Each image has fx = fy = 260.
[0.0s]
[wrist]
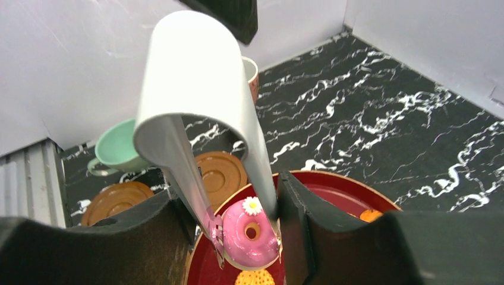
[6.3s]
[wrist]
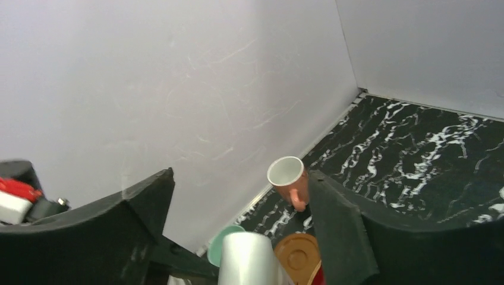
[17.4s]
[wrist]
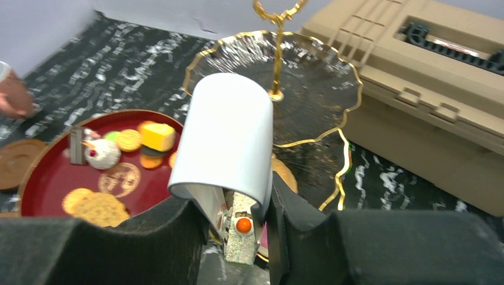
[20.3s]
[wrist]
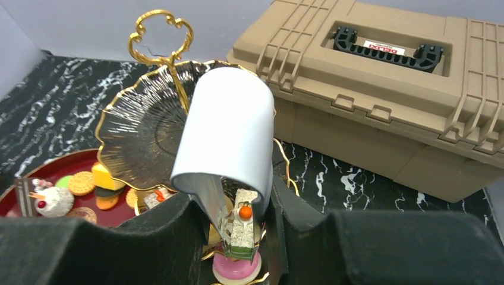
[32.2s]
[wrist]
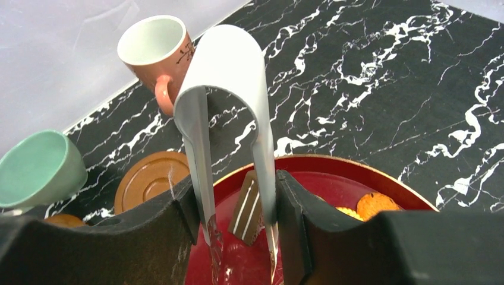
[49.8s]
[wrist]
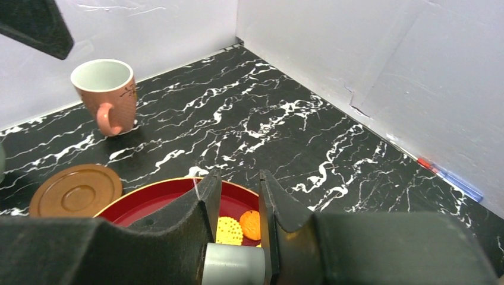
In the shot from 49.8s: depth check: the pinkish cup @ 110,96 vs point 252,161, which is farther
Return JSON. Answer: {"value": "point 252,161"}
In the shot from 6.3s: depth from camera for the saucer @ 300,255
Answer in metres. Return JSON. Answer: {"value_m": 0.51}
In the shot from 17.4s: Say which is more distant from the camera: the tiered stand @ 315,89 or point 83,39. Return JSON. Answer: {"value": "point 83,39"}
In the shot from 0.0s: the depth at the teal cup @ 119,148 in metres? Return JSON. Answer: {"value_m": 0.42}
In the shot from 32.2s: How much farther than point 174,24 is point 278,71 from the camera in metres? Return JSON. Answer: {"value_m": 0.07}
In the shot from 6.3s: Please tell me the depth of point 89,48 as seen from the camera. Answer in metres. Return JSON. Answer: {"value_m": 0.42}
